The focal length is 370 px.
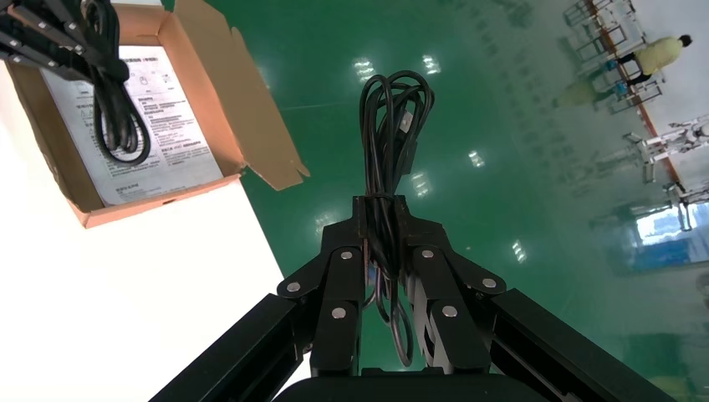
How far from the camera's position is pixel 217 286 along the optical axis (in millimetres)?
480

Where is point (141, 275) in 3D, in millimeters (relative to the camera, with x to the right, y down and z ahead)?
(-254, 83, 428)

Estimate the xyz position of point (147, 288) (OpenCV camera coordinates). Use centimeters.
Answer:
(-24.7, 9.8, 42.7)

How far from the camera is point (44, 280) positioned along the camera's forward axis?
0.371 metres

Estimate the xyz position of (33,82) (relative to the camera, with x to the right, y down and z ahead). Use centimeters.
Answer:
(-36.9, -14.0, 41.3)

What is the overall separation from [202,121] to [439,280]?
507 mm

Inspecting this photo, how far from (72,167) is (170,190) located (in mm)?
105

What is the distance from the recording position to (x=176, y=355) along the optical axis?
1.393 ft

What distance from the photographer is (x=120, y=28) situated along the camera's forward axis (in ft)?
1.563

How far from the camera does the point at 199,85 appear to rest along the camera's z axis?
0.508 m

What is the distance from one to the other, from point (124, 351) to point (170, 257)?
11.4cm

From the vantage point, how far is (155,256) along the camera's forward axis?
0.443 metres

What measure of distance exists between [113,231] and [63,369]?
0.148 meters

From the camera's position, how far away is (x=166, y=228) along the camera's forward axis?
46.2 cm

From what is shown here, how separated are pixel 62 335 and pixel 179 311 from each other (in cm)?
11.2

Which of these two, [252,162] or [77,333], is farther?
[252,162]

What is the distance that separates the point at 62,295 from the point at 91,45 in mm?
256

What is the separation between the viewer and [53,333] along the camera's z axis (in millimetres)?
361

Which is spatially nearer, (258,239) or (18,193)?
(18,193)

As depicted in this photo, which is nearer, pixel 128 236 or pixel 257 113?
pixel 128 236

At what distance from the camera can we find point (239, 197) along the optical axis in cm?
54.2
